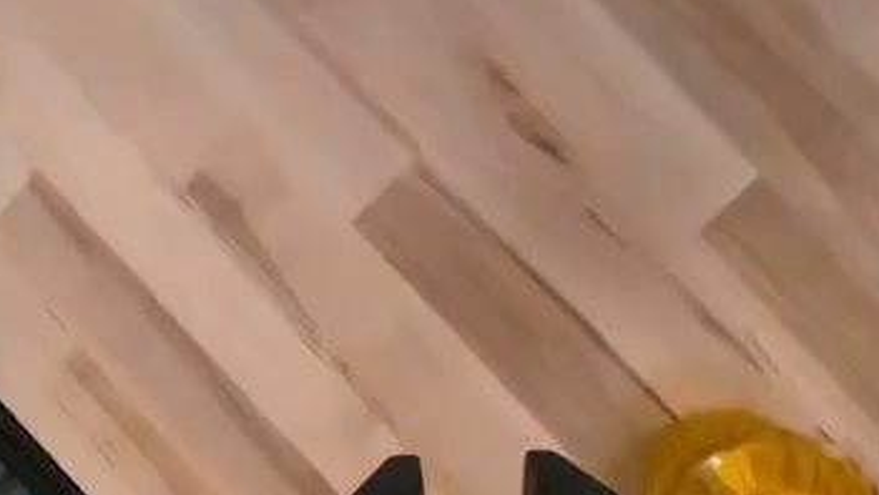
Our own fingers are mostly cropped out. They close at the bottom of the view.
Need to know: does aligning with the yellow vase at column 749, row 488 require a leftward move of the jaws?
no
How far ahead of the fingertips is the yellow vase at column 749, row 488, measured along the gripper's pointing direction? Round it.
~0.12 meters
